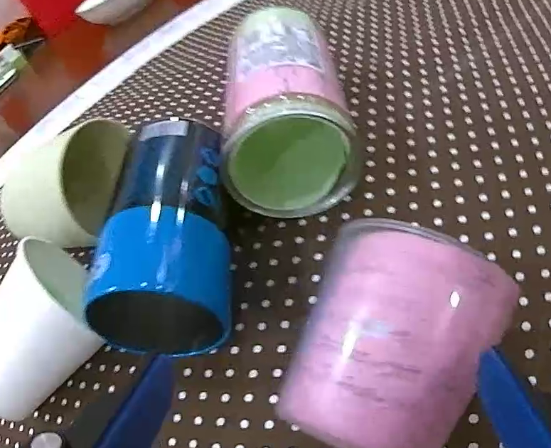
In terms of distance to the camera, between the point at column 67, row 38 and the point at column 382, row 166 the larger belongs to the point at column 67, row 38.
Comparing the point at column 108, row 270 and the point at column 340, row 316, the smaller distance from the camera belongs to the point at column 340, row 316.
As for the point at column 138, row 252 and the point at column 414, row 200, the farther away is the point at column 414, row 200.
